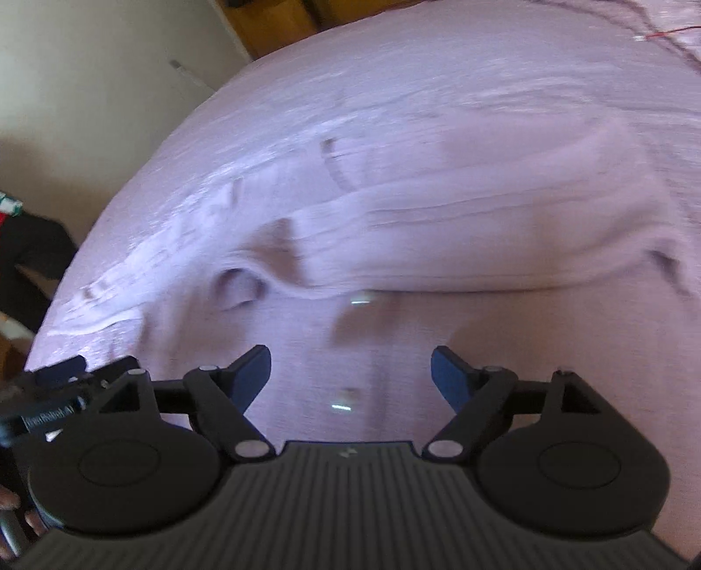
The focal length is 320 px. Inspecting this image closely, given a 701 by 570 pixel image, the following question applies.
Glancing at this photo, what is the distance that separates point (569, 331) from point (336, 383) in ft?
0.462

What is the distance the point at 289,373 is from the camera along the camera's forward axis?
8.19 inches

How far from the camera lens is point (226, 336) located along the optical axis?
25.1cm

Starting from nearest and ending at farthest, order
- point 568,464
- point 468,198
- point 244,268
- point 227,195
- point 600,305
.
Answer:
point 568,464, point 600,305, point 468,198, point 244,268, point 227,195

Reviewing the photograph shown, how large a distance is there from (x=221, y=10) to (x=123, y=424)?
4000 mm

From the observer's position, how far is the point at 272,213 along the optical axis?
325mm

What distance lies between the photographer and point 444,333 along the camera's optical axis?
0.600 feet

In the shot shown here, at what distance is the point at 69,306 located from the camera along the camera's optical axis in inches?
18.39

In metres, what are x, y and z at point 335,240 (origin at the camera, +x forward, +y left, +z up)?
(0.265, 0.010, 0.029)

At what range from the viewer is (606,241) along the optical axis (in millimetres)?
166

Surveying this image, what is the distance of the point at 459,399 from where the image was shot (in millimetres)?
102

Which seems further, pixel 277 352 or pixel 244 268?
pixel 244 268

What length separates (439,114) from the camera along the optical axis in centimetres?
32.5

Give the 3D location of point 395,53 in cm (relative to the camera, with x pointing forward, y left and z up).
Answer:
(52.7, -9.2, 43.1)

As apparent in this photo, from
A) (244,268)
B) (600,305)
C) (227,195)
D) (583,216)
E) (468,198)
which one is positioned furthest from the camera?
(227,195)

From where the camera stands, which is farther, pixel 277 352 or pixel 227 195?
pixel 227 195

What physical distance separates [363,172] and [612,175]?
230mm

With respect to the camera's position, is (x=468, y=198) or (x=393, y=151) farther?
(x=393, y=151)

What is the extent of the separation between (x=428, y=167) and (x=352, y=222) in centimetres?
8.6

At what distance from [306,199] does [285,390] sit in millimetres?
188

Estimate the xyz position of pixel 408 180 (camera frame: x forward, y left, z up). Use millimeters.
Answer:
(274, -53, 83)

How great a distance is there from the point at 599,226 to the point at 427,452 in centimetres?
20.6

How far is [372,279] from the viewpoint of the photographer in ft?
0.744
